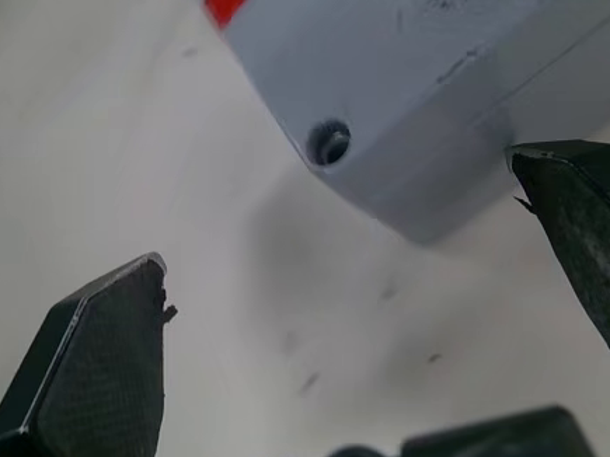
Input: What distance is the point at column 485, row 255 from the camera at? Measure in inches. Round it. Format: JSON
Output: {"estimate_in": 4}
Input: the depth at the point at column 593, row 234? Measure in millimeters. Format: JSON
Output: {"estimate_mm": 78}
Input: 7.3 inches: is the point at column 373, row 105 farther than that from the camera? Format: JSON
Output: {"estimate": false}
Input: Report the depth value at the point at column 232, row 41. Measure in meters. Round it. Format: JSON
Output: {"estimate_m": 0.09}
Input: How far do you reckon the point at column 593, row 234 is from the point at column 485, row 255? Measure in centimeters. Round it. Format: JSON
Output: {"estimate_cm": 4}
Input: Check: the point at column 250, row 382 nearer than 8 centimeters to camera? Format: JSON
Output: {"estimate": false}
